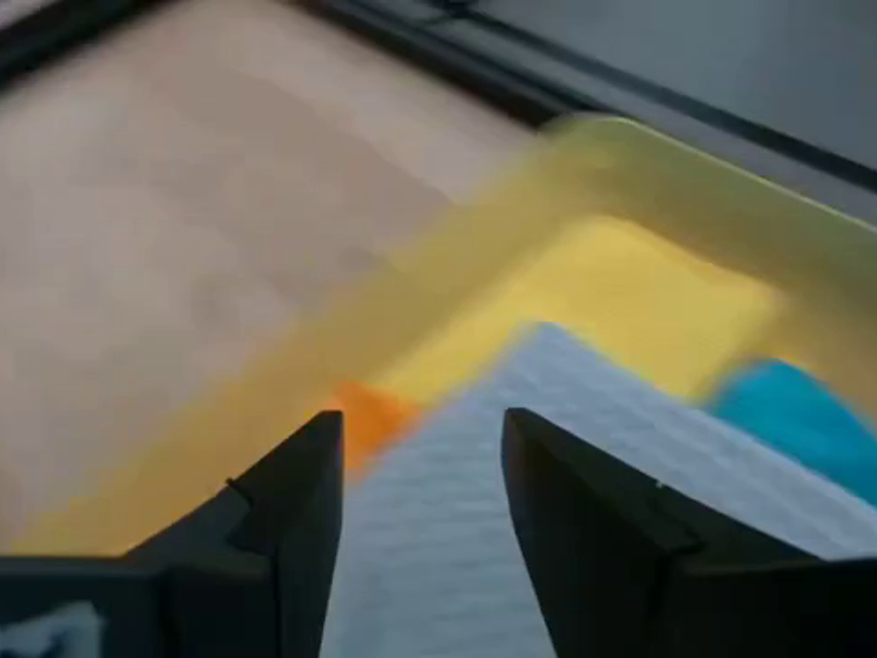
For the next grasp on the grey towel located at (x=463, y=503), shift left or shift right?
Right.
how far forward must the claw go to be level with the grey towel located at (x=463, y=503)
Approx. 2.1 cm.
How far is the grey towel located at (x=463, y=503) displaced vertically from the end effector's aim, in the end effector frame?
Down 3.2 cm.
